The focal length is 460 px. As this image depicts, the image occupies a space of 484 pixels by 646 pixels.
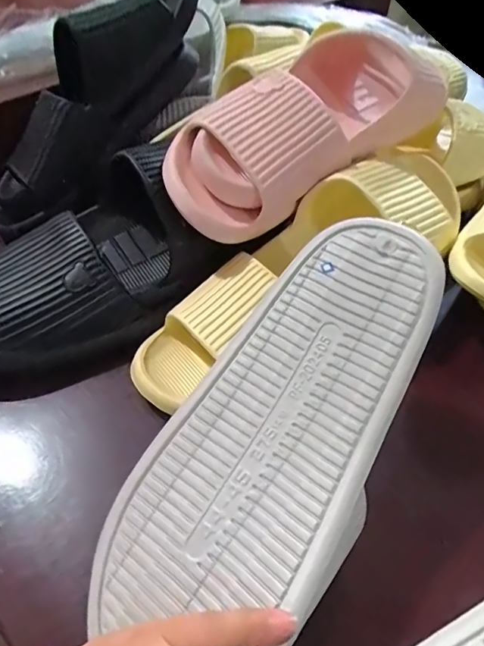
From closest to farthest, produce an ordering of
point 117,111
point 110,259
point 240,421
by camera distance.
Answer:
point 240,421 < point 110,259 < point 117,111

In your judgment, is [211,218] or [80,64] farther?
[80,64]

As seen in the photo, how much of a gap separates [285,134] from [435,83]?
5.43 inches

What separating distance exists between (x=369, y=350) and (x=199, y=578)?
0.475 feet

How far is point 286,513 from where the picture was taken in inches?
8.98

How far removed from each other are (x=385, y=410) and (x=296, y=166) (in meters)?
0.188

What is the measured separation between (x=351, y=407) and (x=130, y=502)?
132 mm

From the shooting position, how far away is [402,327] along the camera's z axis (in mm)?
246

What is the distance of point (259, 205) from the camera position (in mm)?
336

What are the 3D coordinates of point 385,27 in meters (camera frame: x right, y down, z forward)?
(0.228, -0.470, 0.738)

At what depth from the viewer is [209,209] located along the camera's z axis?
1.102 ft

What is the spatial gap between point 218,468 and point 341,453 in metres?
0.066

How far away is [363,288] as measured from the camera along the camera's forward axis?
260 millimetres

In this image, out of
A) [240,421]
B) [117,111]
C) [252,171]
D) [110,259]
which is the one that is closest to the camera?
[240,421]

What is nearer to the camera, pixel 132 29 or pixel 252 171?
pixel 252 171

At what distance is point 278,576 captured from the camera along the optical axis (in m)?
0.215

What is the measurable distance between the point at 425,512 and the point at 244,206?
239mm

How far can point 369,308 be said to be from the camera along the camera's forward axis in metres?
0.256

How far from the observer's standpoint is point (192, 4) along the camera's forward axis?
0.417 meters

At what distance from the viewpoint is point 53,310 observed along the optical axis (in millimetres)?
338

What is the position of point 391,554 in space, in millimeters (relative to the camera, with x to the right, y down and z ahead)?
(87, 135, 267)

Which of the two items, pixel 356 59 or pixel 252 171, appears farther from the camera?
pixel 356 59

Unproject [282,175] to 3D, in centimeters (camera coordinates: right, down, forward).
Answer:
(2.9, -10.6, 33.0)
